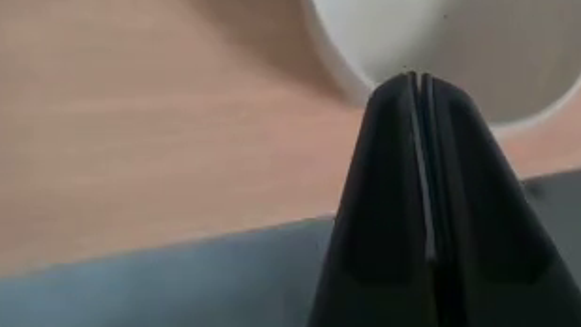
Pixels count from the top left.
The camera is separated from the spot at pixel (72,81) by 27.7 centimeters.
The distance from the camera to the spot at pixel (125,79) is 28.2 centimeters.
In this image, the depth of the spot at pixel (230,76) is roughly 29.4 centimeters.
